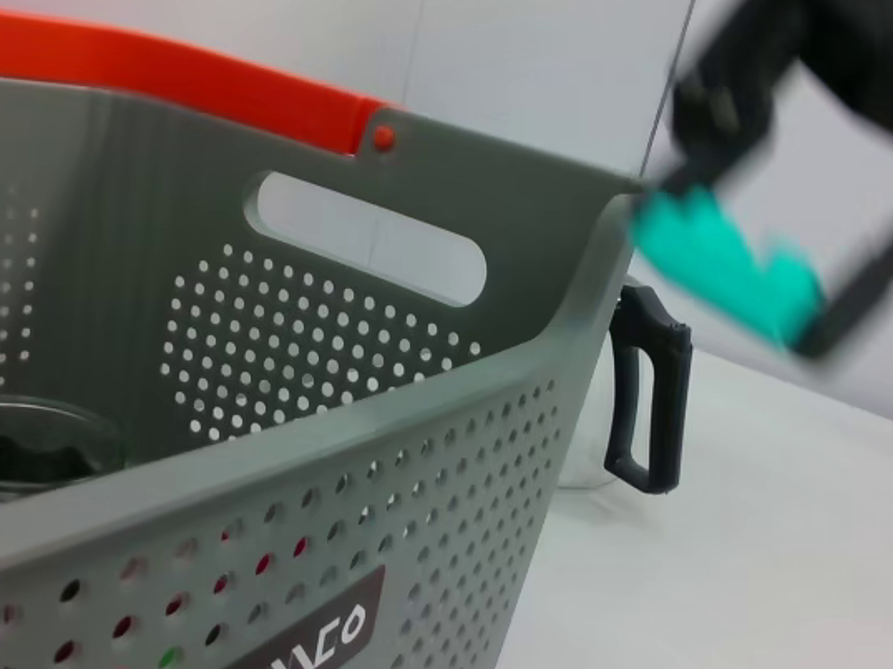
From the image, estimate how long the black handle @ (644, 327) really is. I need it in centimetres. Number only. 10.5
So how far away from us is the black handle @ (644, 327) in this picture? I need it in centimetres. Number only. 51.3
